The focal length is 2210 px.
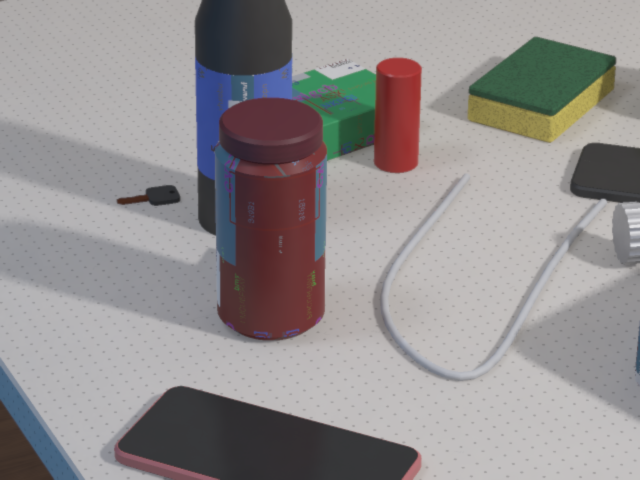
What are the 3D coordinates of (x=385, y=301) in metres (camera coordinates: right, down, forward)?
(0.039, 0.037, 1.324)

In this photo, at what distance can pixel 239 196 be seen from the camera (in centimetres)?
124.5

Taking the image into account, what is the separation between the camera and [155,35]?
5.471ft

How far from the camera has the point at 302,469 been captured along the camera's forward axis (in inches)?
45.96

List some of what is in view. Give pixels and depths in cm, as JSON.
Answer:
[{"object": "phone", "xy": [253, 444], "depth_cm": 118.7}, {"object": "cylinder", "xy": [397, 115], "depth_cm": 145.5}]

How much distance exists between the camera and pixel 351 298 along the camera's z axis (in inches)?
52.61

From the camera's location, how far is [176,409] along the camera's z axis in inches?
47.85

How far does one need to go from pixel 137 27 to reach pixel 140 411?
1.710 feet

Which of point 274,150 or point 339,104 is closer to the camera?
point 274,150

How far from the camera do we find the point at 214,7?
1.33m

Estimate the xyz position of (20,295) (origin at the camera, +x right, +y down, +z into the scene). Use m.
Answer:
(-0.181, 0.034, 1.335)

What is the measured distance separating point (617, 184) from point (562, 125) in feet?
0.29

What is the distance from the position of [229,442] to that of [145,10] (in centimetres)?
59.9

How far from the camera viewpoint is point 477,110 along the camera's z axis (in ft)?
5.04

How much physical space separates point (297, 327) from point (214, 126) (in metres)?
0.15

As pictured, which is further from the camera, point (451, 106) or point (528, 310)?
point (451, 106)

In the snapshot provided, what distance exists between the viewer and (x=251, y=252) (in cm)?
125.9

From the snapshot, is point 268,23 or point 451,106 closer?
point 268,23
